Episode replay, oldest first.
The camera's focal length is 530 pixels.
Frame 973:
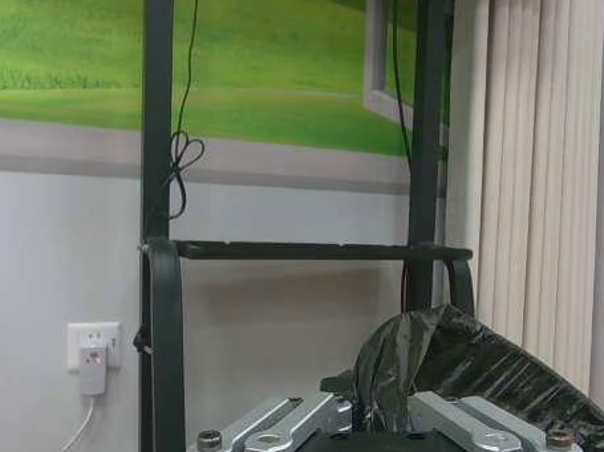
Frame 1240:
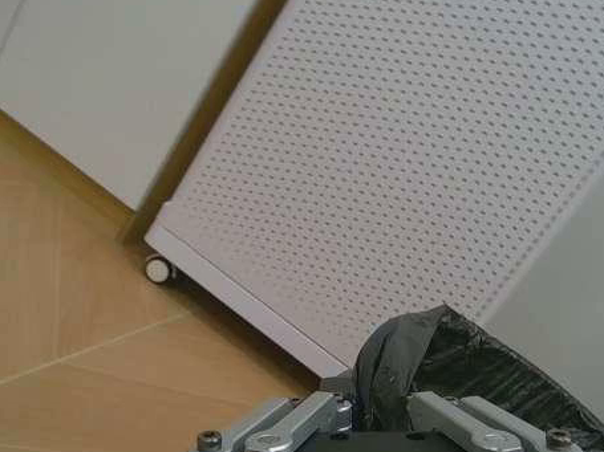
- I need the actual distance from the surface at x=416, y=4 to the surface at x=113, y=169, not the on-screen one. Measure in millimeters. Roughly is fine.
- 596 millimetres
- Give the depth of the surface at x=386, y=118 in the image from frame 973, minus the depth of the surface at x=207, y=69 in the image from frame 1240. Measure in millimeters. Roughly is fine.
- 224 millimetres
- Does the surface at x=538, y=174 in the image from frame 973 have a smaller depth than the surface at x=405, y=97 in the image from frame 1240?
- No
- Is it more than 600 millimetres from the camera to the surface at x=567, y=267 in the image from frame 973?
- Yes
